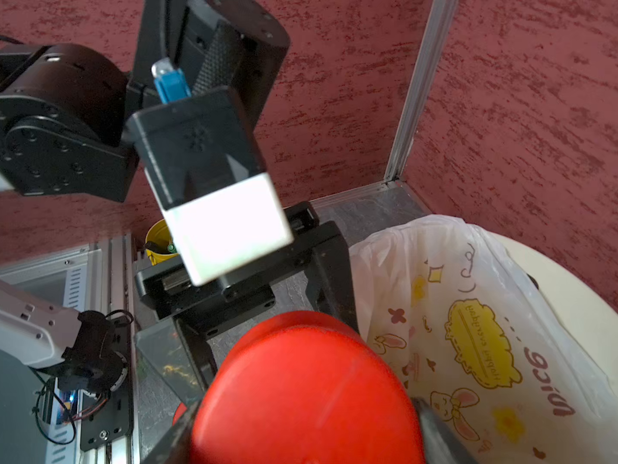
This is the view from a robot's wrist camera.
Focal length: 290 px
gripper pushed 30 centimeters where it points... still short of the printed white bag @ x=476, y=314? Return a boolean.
False
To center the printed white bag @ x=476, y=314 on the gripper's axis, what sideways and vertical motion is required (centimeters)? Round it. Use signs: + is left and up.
(-20, -12)
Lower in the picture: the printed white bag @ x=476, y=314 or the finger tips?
The finger tips
